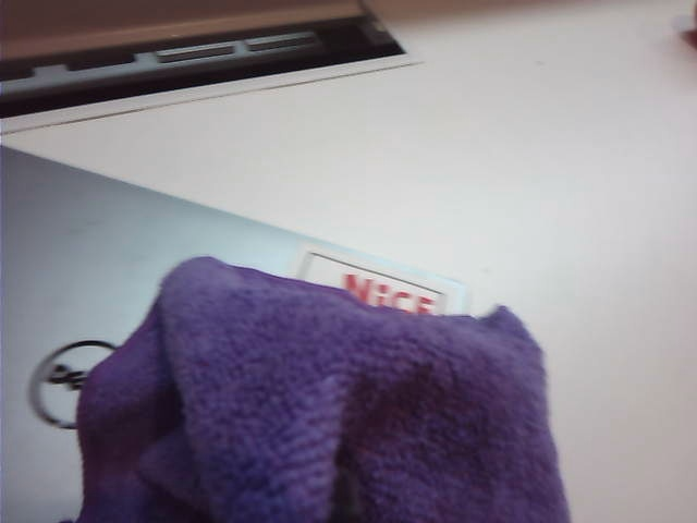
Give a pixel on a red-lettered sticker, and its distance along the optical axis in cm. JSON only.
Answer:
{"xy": [387, 292], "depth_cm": 26.6}

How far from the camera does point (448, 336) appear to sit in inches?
4.51

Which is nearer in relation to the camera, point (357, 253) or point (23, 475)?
point (23, 475)

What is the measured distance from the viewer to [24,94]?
34.9cm

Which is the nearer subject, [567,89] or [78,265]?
[78,265]

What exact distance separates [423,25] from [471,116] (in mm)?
130

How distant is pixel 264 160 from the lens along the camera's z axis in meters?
0.340

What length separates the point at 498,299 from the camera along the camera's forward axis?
29.9cm

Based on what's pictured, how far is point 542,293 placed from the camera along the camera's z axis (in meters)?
0.306

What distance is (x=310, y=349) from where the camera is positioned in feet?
0.322

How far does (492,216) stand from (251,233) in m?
0.165

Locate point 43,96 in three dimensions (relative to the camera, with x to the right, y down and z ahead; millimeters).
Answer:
(-222, -117, 350)

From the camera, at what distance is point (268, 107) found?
1.225 feet

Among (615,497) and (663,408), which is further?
(663,408)

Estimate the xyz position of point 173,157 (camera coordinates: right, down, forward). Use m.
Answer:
(-0.123, -0.070, 0.330)

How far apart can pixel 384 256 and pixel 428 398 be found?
0.175 m

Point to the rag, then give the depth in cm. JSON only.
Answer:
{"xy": [328, 404], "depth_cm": 9.5}

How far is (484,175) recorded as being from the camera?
361mm

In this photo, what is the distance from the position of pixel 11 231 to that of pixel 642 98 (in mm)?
493

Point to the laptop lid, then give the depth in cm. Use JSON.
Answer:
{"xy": [99, 263], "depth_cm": 25.2}
